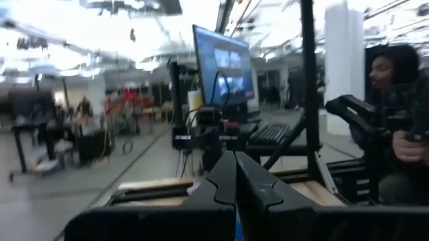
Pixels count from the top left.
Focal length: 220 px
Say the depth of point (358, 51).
Approximately 3702 millimeters.
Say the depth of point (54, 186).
Approximately 3060 millimeters.
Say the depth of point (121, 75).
Approximately 4681 millimeters.
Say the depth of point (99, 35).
Approximately 4416 millimeters.
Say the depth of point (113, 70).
Approximately 4626 millimeters.
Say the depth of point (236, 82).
Approximately 1372 millimeters.
